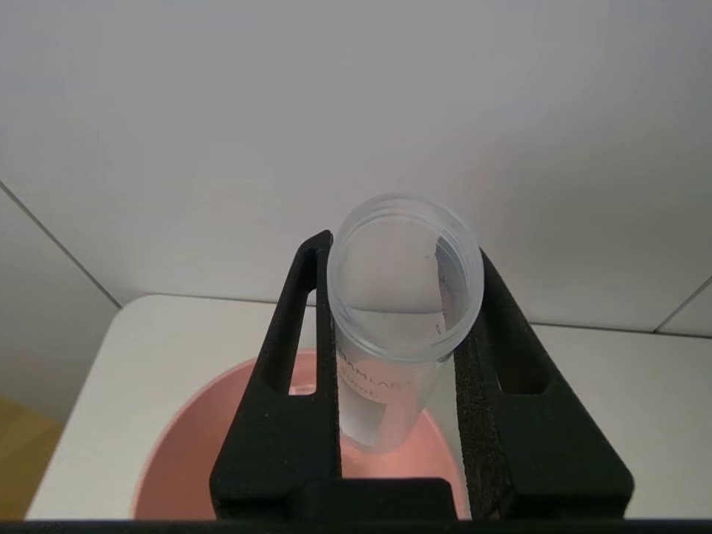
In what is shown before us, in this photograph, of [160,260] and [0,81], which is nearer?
[0,81]

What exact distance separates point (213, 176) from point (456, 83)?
0.127m

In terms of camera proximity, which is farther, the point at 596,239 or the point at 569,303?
the point at 569,303

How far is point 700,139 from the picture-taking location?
0.628 ft

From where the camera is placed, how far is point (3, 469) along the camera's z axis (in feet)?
3.440

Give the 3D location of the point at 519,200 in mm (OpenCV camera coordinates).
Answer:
(79, -32, 233)

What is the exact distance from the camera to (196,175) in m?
0.240

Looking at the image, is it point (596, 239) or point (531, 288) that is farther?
point (531, 288)

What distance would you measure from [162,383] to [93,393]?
0.157 feet

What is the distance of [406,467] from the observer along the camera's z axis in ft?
0.815

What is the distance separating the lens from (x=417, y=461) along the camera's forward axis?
24.3cm

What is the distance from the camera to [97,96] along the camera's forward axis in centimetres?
20.4

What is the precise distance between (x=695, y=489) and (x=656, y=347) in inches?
3.35

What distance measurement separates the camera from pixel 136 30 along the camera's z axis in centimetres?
17.5

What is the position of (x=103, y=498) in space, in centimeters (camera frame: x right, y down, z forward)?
(-15.3, 14.1, 28.7)

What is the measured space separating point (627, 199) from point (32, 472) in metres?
1.273

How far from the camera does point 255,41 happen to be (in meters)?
0.175

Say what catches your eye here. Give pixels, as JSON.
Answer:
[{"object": "empty clear test tube", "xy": [398, 320]}]
